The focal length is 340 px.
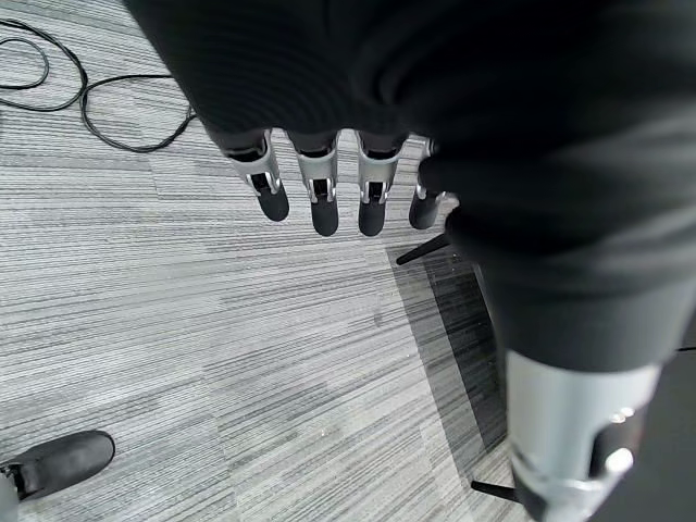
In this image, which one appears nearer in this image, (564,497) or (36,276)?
(564,497)

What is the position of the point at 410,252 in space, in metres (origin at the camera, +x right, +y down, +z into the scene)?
(0.135, -0.068, 0.835)

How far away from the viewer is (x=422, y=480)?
75.9 cm

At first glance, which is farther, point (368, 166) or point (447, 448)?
point (447, 448)

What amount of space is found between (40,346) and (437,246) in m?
0.722

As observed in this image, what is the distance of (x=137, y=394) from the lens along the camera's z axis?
51.3 cm

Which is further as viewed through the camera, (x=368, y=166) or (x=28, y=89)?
(x=28, y=89)

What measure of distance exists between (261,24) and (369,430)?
2.447 ft

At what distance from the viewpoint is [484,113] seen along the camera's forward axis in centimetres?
4.9

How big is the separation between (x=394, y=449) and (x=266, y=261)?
48.3 centimetres

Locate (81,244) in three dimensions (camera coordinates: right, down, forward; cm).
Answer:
(-42.4, -5.6, 52.8)

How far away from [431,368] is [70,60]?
949 mm

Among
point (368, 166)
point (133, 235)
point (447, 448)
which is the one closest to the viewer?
point (368, 166)

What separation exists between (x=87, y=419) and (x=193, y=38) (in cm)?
59.1

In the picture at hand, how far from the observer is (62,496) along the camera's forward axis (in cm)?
44.0

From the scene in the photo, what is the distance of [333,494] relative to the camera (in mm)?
638

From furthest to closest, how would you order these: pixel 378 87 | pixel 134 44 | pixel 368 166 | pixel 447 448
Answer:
1. pixel 447 448
2. pixel 134 44
3. pixel 368 166
4. pixel 378 87

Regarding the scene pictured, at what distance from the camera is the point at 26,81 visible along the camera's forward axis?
0.545 meters

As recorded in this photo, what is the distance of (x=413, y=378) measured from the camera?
812mm

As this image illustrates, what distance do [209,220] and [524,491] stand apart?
662 mm

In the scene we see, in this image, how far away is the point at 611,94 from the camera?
0.040m

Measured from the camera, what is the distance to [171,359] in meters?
0.546

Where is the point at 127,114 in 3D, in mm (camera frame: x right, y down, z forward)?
(-411, -299, 616)
